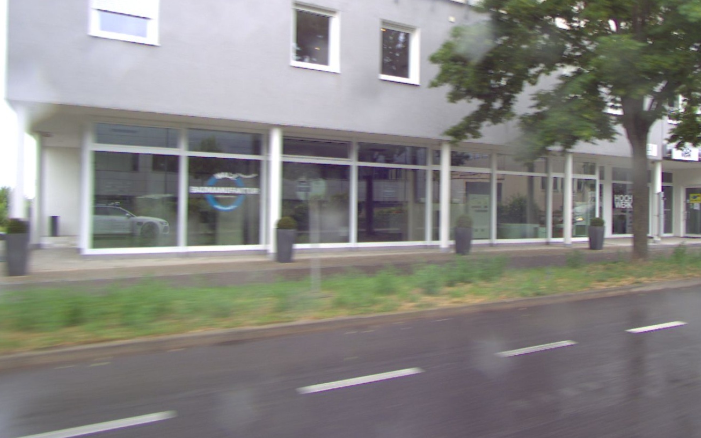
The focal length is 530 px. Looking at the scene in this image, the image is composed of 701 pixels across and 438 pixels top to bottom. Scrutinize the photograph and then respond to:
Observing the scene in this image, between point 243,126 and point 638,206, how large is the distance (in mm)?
9346

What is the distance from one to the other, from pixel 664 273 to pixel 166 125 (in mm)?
11813

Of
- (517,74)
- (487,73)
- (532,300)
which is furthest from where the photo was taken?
(517,74)

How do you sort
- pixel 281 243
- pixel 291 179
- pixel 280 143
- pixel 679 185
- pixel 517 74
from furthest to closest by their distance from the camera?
pixel 679 185, pixel 291 179, pixel 280 143, pixel 281 243, pixel 517 74

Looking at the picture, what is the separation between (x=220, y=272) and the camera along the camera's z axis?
10.1 meters

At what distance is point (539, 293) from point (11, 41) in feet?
34.3

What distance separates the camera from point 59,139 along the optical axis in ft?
59.9

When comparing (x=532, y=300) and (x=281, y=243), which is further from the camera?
(x=281, y=243)

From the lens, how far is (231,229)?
13.7 m

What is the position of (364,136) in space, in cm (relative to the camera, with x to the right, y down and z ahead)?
(41, -224, 1490)

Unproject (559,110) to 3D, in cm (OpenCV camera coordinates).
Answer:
(372, -184, 908)

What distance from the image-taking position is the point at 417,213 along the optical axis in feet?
55.6

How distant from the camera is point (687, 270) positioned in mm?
9421

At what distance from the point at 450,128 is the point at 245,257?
18.1 feet

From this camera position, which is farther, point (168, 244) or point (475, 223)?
point (475, 223)

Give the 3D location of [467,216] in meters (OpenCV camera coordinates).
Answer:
(3.25, -0.07, 14.48)

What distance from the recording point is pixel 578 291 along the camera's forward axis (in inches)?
307

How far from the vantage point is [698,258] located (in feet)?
36.8

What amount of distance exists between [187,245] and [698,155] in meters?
19.7

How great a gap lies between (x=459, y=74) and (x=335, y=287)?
582 centimetres

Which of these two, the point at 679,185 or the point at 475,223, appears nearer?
the point at 475,223

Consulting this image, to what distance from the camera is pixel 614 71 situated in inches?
304

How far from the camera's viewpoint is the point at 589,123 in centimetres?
817
